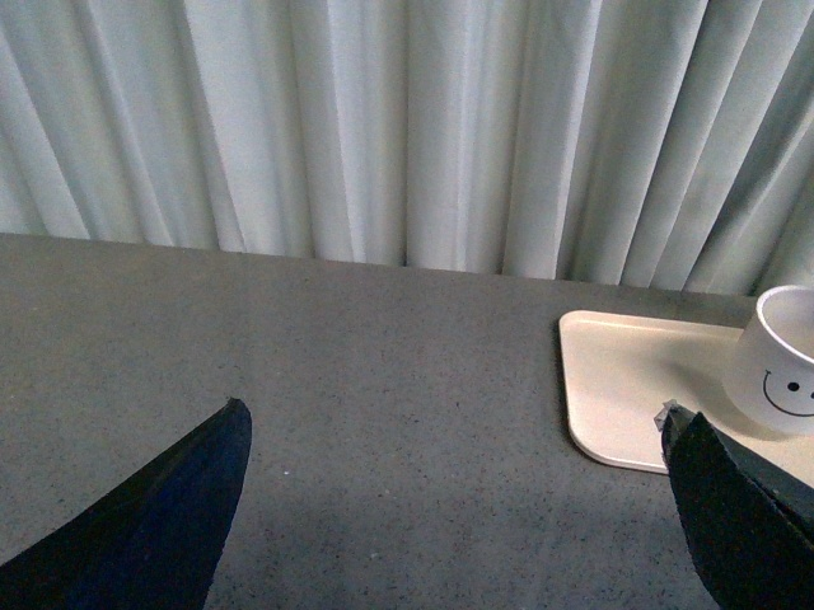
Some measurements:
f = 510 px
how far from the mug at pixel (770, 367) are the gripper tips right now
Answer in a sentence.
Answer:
The mug at pixel (770, 367) is located 38.5 centimeters from the end effector's fingertips.
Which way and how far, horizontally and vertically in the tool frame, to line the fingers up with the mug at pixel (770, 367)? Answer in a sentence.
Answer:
The alignment correction needed for the mug at pixel (770, 367) in the end effector's frame is 26.6 centimeters right and 15.7 centimeters down.
